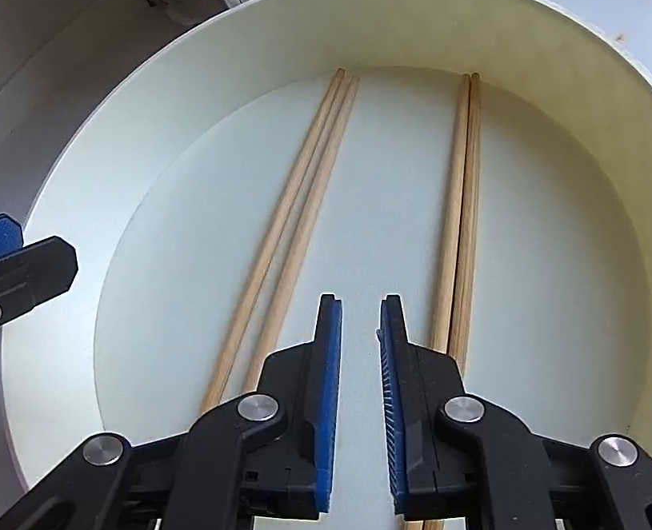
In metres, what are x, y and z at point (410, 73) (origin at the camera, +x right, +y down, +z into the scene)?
(0.045, -0.101, 0.245)

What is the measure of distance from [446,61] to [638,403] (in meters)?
0.187

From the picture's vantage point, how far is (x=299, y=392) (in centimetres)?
9.0

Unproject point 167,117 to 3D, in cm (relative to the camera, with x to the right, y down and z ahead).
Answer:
(-8.9, -7.9, 25.4)

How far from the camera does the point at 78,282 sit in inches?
9.27

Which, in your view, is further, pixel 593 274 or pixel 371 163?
pixel 371 163

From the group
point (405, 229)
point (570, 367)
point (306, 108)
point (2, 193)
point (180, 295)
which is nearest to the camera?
point (570, 367)

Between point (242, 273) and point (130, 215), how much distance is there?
0.087 metres

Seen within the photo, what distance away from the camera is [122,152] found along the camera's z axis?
0.806 ft

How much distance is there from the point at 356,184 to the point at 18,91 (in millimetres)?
379

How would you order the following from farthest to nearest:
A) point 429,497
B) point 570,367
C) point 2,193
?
point 2,193
point 570,367
point 429,497

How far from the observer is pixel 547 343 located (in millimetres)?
173

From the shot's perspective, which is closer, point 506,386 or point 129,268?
point 506,386

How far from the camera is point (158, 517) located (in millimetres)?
71

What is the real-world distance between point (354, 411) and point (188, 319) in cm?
9.1

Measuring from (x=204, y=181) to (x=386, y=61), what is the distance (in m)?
0.119

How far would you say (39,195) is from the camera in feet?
0.705

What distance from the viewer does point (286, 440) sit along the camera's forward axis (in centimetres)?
8.0

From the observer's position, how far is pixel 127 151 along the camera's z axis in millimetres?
248

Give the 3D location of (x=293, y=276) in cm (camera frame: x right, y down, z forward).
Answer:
(-1.4, 0.5, 21.7)

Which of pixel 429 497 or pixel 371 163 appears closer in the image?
pixel 429 497

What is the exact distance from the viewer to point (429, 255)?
20.2 cm

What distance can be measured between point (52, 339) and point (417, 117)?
21.1 centimetres
